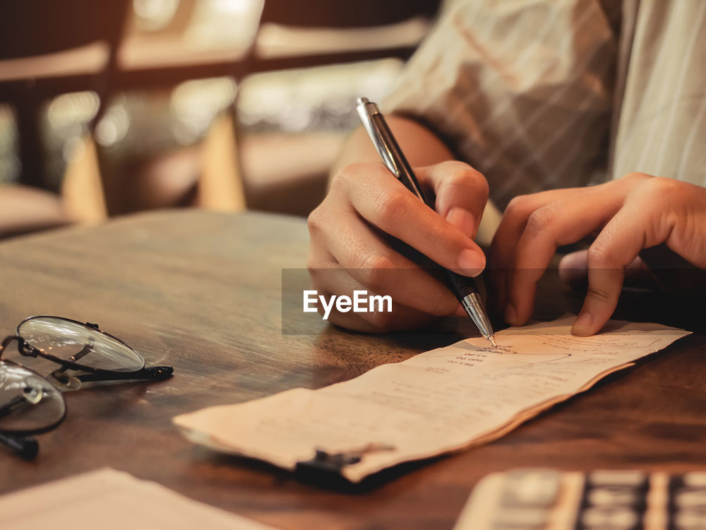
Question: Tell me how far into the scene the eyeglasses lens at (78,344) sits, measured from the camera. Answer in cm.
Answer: The eyeglasses lens at (78,344) sits about 47.3 cm away.

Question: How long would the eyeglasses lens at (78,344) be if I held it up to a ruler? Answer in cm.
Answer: I'd say 4.9 cm.

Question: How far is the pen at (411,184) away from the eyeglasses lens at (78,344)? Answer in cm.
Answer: The distance is about 15.2 cm.

